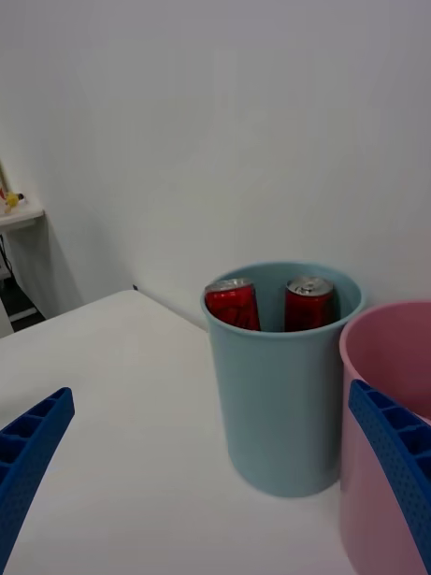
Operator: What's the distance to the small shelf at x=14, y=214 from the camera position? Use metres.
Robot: 1.491 m
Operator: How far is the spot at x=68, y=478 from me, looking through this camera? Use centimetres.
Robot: 46.0 cm
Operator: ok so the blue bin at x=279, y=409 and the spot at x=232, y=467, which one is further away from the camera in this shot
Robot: the spot at x=232, y=467
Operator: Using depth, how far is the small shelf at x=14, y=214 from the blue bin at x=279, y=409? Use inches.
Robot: 59.2 in
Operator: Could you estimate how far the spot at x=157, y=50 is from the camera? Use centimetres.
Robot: 57.2 cm
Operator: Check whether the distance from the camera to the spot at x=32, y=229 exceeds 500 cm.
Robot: no
